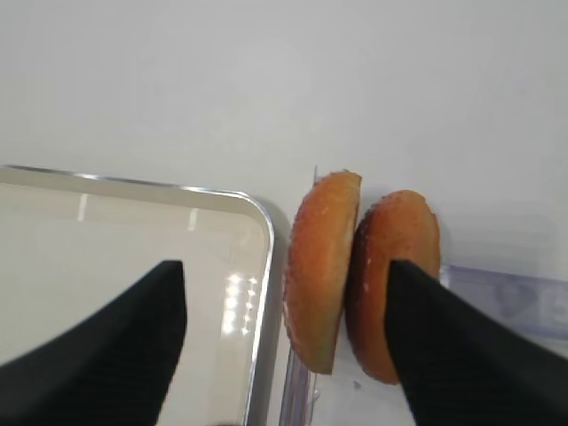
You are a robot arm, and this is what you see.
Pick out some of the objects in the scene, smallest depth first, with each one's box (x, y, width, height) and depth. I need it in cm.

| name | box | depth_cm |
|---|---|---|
| orange-brown oval object | [284, 171, 77, 203] | 17.6 |
| orange-brown oval object | [345, 190, 95, 194] | 18.9 |
| clear plastic container | [280, 266, 288, 160] | 25.4 |
| metal tray | [0, 166, 274, 260] | 31.1 |

